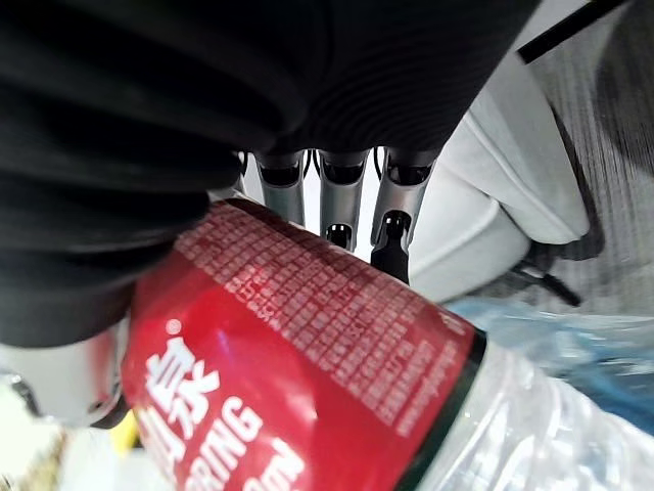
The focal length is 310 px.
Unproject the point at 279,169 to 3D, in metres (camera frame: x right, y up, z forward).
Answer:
(-0.014, 0.033, 0.113)

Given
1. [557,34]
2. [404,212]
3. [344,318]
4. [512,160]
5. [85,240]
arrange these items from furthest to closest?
[557,34]
[512,160]
[404,212]
[344,318]
[85,240]

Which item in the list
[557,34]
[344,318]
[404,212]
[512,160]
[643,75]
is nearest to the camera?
[344,318]

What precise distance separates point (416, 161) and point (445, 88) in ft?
0.12

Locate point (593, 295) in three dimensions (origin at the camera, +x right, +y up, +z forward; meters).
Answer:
(0.448, -0.059, 0.497)

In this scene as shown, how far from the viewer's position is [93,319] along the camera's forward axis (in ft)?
0.20

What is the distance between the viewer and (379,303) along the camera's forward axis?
0.247 feet

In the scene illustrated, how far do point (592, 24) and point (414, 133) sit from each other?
0.93 m

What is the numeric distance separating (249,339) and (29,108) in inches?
2.02

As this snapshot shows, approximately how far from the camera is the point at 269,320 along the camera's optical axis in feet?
0.23

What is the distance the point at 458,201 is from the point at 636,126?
1.447 feet

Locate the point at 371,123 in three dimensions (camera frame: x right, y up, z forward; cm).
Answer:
(1.3, 3.1, 7.2)

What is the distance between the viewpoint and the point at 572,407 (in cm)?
6.6

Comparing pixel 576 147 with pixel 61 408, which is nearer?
pixel 61 408

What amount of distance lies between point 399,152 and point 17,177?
88 millimetres

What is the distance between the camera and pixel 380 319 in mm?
72

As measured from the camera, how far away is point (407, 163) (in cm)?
10.1

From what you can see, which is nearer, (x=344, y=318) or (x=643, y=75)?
(x=344, y=318)

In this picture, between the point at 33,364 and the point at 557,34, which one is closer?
the point at 33,364

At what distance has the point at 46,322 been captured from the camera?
0.188 feet

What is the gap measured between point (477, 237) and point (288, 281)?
402mm

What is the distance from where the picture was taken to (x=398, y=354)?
6.8 cm

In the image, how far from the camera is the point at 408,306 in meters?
0.08
